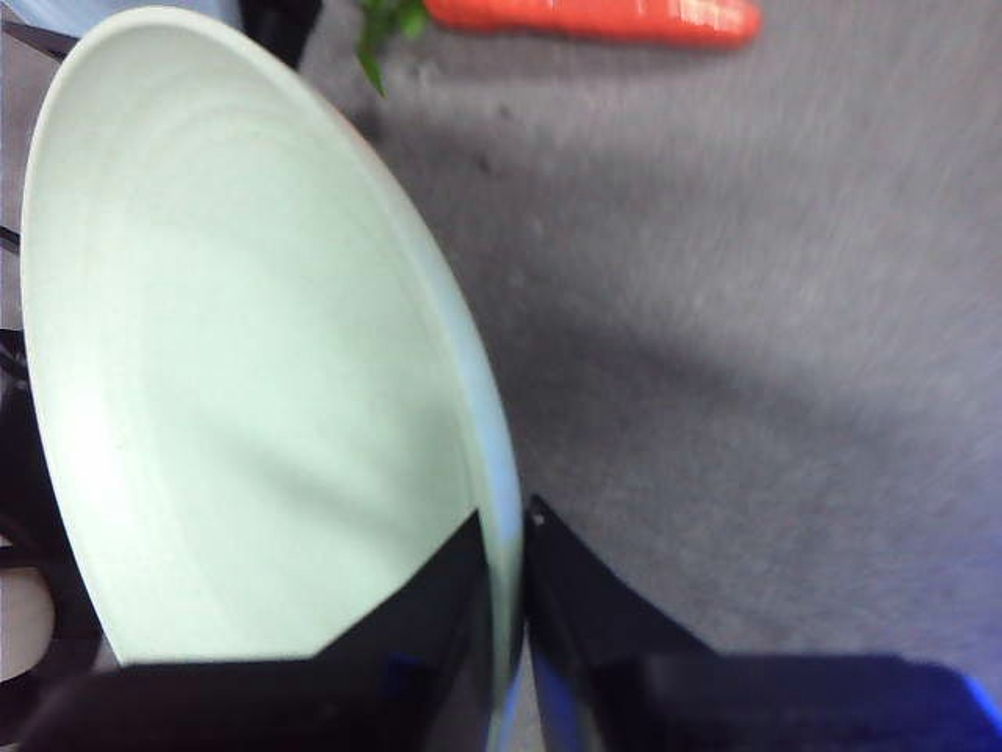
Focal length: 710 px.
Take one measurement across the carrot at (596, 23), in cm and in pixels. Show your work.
Actual size ~ 13.4 cm
Endpoints: (440, 23), (760, 23)
Size in pixels = 760 - 440 = 320 px
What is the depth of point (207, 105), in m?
0.16
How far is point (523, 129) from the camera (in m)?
0.30
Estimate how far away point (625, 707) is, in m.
0.06
